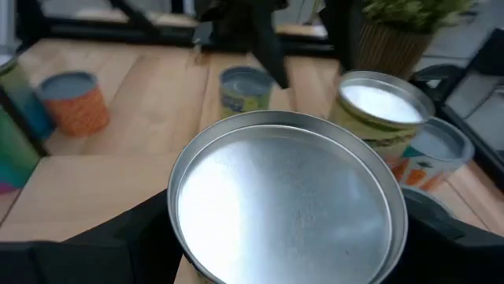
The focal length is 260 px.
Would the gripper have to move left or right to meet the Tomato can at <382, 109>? right
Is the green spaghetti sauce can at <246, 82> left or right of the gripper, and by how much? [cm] left 1.6
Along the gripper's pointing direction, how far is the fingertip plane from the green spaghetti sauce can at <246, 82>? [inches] 8.2
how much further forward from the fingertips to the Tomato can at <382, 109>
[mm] 81
